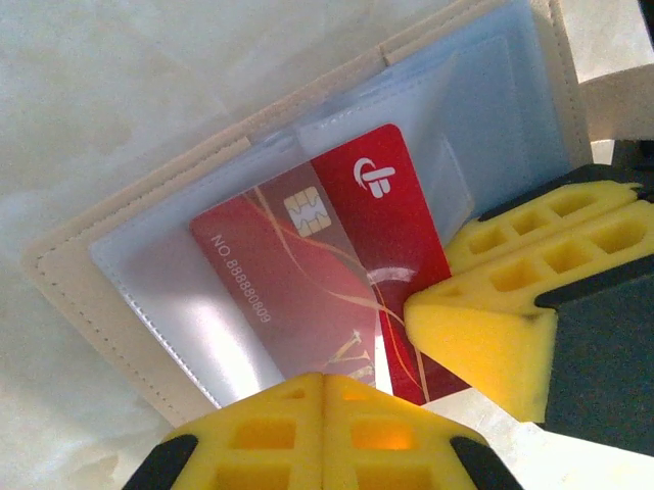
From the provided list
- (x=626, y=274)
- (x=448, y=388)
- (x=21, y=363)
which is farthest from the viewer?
(x=448, y=388)

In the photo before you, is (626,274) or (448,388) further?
(448,388)

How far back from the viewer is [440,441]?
0.063 meters

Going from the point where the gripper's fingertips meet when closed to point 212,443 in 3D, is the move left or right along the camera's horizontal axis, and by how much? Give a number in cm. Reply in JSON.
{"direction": "left", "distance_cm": 1.8}

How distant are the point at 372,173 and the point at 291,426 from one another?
0.194 ft

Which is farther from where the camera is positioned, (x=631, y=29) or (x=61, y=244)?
(x=631, y=29)

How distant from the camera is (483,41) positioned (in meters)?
0.114

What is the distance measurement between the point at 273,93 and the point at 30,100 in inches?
2.13

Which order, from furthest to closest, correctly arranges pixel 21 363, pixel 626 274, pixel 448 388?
pixel 448 388
pixel 21 363
pixel 626 274

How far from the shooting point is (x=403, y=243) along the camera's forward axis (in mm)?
105

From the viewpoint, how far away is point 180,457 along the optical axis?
2.31 inches

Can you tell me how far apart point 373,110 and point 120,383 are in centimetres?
9.9

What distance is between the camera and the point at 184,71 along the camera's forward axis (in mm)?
95

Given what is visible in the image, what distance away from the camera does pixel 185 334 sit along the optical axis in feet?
0.363

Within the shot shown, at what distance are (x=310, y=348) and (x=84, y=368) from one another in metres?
0.060

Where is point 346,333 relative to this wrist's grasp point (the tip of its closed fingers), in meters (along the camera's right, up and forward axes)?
(0.007, 0.010, 0.020)

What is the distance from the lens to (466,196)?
126 mm

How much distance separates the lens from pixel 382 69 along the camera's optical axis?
0.359 feet

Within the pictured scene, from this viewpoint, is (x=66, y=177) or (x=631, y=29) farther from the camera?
(x=631, y=29)

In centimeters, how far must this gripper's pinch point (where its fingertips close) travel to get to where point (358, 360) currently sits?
2.6

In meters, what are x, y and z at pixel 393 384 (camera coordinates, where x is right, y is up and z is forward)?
(0.022, -0.042, 0.123)

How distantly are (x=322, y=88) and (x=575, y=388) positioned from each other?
0.310 feet

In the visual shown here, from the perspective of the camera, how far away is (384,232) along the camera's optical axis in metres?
0.103

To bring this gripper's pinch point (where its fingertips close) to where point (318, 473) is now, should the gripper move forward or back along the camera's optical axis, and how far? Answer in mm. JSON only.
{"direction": "back", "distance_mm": 38}

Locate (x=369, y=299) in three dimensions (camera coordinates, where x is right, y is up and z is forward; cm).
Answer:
(1.3, -1.4, 11.0)

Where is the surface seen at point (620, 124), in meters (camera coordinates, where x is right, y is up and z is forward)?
(0.100, 0.041, 0.132)

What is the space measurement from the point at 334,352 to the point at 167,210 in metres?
0.060
